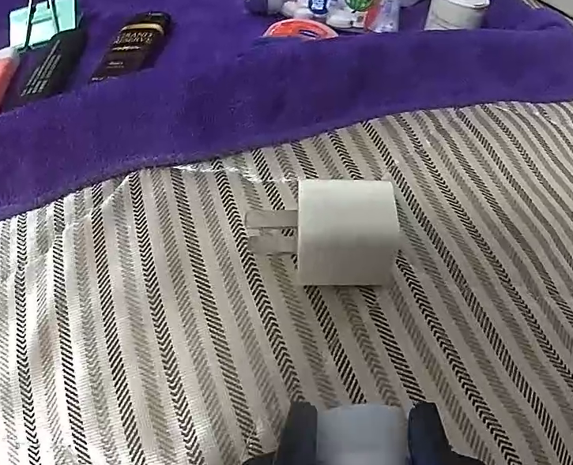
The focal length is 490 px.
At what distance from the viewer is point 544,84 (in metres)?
0.210

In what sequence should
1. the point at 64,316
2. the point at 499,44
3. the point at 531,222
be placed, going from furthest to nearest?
the point at 499,44, the point at 531,222, the point at 64,316

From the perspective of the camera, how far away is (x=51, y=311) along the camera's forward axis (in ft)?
0.471

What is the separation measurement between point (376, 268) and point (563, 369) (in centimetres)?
6.8

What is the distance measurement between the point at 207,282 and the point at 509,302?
98 mm

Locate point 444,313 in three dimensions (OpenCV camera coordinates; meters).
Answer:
(0.049, 0.025, 0.144)

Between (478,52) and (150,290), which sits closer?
(150,290)

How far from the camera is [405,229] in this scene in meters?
0.164

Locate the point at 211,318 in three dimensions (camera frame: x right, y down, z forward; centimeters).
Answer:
(-2.3, 2.5, 14.3)

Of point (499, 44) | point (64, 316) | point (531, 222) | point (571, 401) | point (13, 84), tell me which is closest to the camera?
point (571, 401)

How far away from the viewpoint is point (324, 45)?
0.556ft

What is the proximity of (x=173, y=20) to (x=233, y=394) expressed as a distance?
20.5 centimetres

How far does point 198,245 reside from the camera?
160 millimetres

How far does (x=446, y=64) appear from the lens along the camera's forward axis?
0.623 ft

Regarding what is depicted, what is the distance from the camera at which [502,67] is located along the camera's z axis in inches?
7.79

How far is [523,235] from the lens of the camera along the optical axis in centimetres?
16.4

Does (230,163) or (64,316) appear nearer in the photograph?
(64,316)

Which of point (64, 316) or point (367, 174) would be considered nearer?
point (64, 316)

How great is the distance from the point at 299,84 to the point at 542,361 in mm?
128

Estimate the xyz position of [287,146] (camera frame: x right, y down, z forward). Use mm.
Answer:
(0, -34, 189)

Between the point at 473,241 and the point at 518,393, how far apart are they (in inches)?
2.25

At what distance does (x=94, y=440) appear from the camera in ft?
0.390

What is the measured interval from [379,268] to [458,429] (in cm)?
5.2
